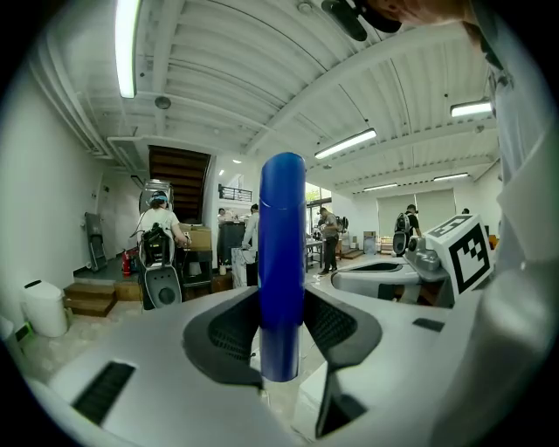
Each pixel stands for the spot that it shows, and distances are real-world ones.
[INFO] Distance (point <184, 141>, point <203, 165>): 0.81 m
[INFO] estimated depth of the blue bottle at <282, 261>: 0.07 m
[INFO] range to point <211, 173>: 2.58 m
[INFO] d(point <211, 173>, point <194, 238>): 1.48 m
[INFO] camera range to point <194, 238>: 1.97 m
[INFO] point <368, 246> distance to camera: 4.92 m
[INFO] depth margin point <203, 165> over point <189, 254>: 1.06 m
